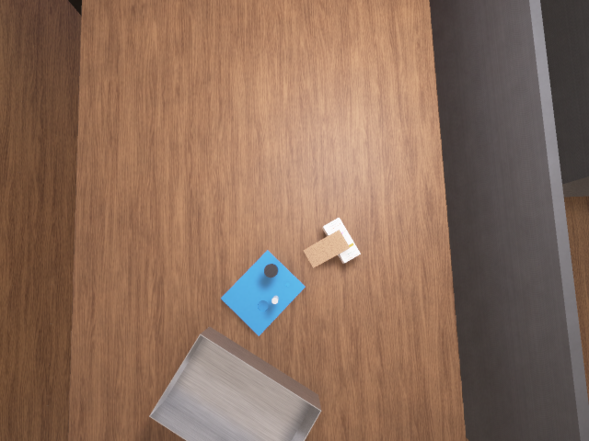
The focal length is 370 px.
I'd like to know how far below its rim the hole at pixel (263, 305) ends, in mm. 7 mm
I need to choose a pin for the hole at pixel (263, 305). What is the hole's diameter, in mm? 23 mm
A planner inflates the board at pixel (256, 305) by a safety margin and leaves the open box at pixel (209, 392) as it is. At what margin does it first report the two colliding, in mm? 38 mm
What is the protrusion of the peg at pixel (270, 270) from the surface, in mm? 42 mm
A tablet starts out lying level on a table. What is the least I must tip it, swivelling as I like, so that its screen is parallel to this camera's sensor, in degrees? 7°
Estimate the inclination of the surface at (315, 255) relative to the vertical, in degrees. 60°
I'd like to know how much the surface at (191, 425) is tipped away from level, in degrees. 90°
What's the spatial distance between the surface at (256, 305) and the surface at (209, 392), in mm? 201 mm
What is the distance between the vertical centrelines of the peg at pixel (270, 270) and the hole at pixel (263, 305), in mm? 76 mm
